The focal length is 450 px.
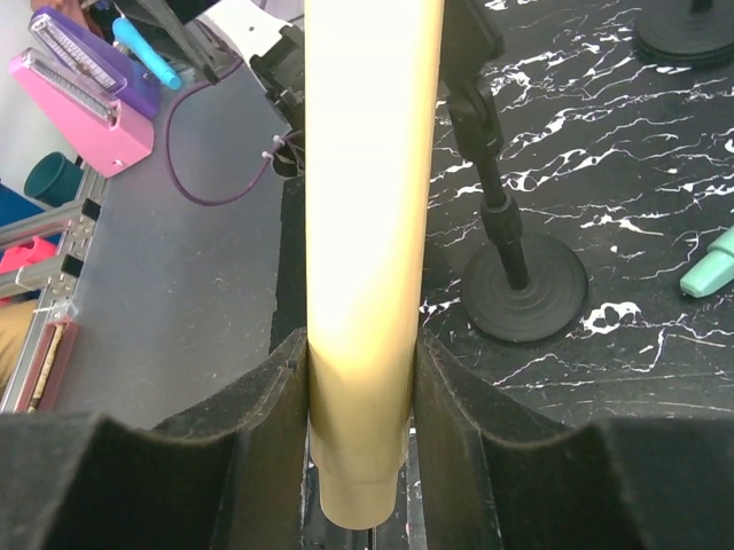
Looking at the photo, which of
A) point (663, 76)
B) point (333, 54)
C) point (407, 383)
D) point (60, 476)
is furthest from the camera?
point (663, 76)

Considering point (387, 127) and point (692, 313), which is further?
point (692, 313)

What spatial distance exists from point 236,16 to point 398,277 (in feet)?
1.63

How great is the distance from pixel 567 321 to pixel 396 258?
0.30 m

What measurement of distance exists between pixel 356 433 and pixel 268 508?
2.16 inches

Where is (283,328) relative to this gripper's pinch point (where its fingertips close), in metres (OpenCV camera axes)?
(-0.091, 0.034, 0.348)

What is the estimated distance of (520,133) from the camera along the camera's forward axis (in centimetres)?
47.8

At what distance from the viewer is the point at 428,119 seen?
0.353 ft

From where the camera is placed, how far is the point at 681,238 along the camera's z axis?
370 millimetres

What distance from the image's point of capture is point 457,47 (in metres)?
0.19

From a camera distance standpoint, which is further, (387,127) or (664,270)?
(664,270)

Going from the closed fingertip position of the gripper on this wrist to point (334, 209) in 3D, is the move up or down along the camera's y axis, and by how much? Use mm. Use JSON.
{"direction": "up", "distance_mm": 37}

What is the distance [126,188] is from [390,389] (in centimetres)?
77.6

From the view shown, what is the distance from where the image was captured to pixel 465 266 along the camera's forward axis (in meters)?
0.44

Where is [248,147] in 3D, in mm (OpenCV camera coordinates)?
(-176, -196, 663)

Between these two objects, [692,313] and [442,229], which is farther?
[442,229]

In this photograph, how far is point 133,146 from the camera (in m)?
0.75

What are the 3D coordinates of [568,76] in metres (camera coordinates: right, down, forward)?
(0.218, -0.221, 0.484)

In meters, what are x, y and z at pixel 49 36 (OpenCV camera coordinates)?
(-0.501, -0.384, 0.701)

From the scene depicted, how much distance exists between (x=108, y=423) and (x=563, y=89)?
0.55m

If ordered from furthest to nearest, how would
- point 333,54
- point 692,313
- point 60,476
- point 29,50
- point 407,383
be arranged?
point 29,50 → point 692,313 → point 407,383 → point 333,54 → point 60,476

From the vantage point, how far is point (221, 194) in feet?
2.10

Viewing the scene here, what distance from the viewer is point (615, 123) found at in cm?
43.9

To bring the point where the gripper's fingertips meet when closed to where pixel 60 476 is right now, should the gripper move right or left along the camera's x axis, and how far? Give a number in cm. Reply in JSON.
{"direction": "left", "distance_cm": 2.0}

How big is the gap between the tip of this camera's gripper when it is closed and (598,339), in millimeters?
289

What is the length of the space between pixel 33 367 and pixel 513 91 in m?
0.71

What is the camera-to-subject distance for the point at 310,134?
10.9cm
